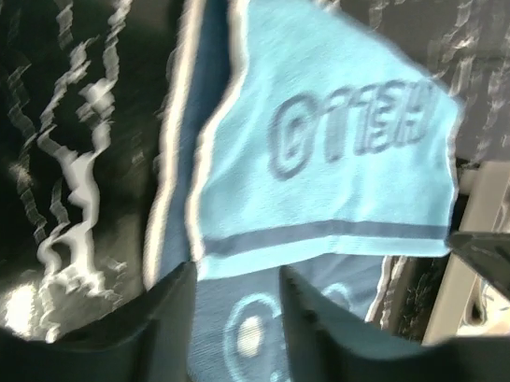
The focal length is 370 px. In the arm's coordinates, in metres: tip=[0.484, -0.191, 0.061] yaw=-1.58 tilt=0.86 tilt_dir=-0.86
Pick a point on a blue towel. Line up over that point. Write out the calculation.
Blue towel: at (324, 156)
Going straight down, the gripper lands at: (175, 241)
Error right in the image ≈ 0.105 m
Error up in the image ≈ 0.034 m
Image right, in the arm's axes = (cos(yaw), sin(yaw)) = (cos(-1.58), sin(-1.58)) = (-0.009, -1.000)
Image up, in the arm's axes = (-sin(yaw), cos(yaw)) = (1.000, -0.009)
Move = error right × image right + error up × image up = 0.105 × (-0.009, -1.000) + 0.034 × (1.000, -0.009) = (0.033, -0.105) m
Target = tip + move = (0.484, -0.191) + (0.033, -0.105) = (0.517, -0.296) m
Distance to move = √(0.033² + (-0.105)²) = 0.110 m
Lined up already (within 0.02 m)? 0.110 ≥ 0.02, so no
